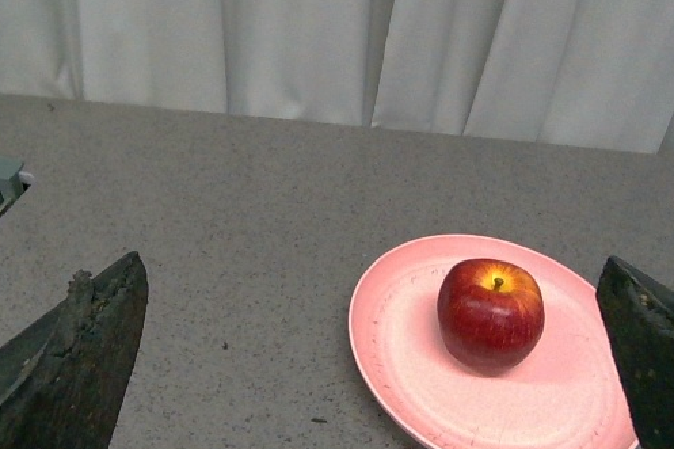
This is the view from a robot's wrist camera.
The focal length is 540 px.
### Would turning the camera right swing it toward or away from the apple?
Toward

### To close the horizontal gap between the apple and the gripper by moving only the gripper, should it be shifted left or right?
Right

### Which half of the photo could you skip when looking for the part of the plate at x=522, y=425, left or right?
Left

